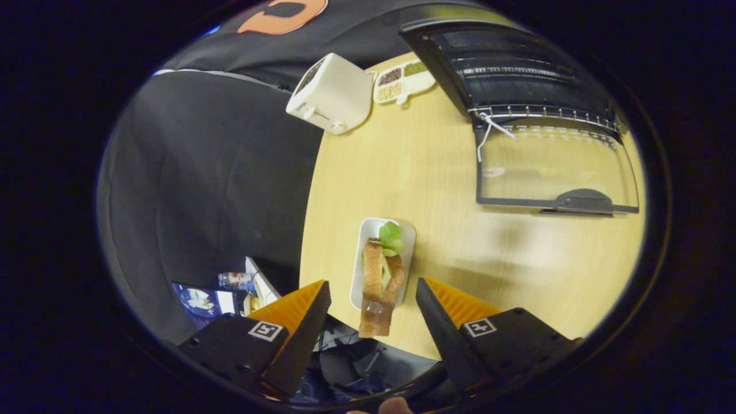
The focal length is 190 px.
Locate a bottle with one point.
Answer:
(234, 280)

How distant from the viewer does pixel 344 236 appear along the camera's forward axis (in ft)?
1.20

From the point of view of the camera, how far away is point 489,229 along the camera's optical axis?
0.20 metres

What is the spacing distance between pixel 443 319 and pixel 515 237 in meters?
0.17

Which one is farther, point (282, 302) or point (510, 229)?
point (510, 229)

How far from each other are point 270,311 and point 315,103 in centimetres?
36.5

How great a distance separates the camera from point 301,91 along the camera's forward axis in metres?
0.28

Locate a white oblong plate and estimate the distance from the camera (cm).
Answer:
(409, 238), 25.7 cm

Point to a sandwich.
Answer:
(380, 282)

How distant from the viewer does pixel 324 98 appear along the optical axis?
274 millimetres

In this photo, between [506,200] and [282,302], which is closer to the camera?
[282,302]

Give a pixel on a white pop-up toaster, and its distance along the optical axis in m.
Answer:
[330, 95], 0.272 m

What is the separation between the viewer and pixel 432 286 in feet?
0.40

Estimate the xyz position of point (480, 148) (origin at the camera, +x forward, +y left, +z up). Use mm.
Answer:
(211, -148, 97)

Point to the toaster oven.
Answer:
(506,69)

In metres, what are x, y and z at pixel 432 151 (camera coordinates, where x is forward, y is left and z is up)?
(0.266, -0.092, 0.104)

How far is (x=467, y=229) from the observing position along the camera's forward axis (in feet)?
0.71

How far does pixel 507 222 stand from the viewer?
0.605 ft

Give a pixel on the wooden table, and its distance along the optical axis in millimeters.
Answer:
(437, 172), 257 millimeters

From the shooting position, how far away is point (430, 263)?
0.24 metres

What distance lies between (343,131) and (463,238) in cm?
36.1

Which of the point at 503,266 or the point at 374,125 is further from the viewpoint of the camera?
the point at 374,125

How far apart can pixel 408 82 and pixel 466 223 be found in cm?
33.6
